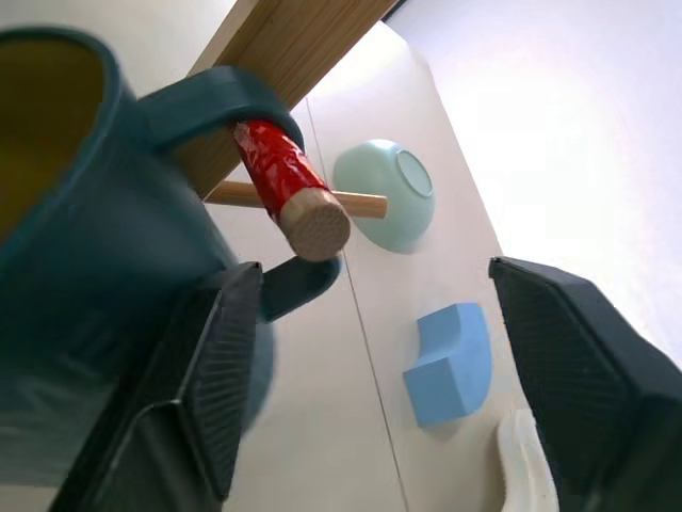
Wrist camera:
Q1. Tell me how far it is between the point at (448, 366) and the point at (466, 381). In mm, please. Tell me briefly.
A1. That's roughly 24 millimeters.

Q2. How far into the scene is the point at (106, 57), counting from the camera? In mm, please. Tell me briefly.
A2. 79 millimeters from the camera.

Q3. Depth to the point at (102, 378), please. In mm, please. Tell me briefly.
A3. About 69 millimeters.

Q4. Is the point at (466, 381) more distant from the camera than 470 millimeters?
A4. no

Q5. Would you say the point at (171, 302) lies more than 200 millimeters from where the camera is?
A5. no

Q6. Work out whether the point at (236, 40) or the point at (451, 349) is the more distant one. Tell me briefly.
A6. The point at (451, 349) is further away.

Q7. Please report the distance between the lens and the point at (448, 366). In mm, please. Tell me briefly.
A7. Estimated at 331 millimeters.

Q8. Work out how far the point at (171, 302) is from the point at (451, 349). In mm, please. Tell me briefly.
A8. About 311 millimeters apart.

